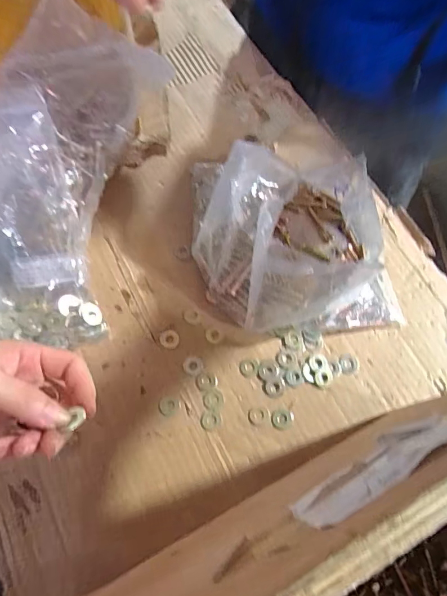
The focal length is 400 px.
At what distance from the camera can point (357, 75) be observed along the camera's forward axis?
0.53 m

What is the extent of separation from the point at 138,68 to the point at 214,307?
0.26m

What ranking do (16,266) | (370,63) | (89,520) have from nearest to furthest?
(89,520) < (16,266) < (370,63)

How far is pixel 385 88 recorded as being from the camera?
0.52 metres

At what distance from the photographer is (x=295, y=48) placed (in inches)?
21.98

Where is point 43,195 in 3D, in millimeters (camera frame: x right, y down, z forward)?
(-174, -98, 385)

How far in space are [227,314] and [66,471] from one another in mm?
209

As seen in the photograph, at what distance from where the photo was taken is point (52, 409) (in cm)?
25.1

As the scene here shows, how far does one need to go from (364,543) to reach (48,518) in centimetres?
30.5

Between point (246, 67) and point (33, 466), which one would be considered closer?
point (33, 466)

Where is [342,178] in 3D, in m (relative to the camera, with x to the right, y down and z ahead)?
(0.139, -0.140, 0.469)

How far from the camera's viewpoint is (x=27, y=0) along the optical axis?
0.35 m

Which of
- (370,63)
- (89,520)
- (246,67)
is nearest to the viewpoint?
(89,520)

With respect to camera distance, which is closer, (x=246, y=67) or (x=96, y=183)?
(x=96, y=183)

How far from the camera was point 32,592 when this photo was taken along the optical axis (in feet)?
1.05

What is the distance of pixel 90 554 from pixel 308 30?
2.101 feet

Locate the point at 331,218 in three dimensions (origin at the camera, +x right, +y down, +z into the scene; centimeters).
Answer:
(12.9, -9.5, 47.5)

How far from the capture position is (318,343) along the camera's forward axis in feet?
1.37

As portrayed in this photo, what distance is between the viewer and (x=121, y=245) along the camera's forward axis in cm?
44.9

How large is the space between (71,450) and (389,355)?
12.86 inches

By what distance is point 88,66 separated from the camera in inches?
15.24

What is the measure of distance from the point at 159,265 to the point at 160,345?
93 millimetres

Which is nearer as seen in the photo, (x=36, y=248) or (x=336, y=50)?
(x=36, y=248)
